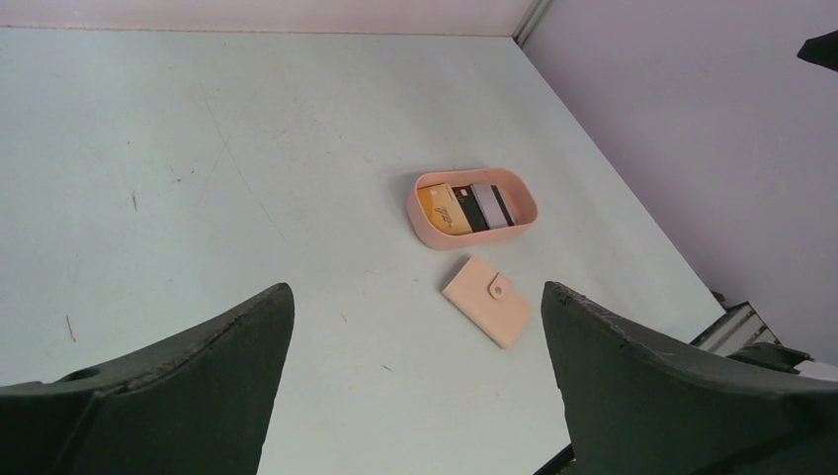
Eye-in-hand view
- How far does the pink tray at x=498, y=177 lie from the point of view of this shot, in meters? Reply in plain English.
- The pink tray at x=498, y=177 has a depth from the camera of 0.641 m.
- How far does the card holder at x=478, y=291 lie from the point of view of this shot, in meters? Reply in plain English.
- The card holder at x=478, y=291 has a depth from the camera of 0.528 m.
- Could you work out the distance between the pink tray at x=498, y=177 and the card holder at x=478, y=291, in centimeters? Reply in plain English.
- Measured in 3D, the distance from the pink tray at x=498, y=177 to the card holder at x=478, y=291 is 19.9 cm.
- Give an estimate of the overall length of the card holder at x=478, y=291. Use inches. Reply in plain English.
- Lengthwise, the card holder at x=478, y=291 comes in at around 4.2 in.
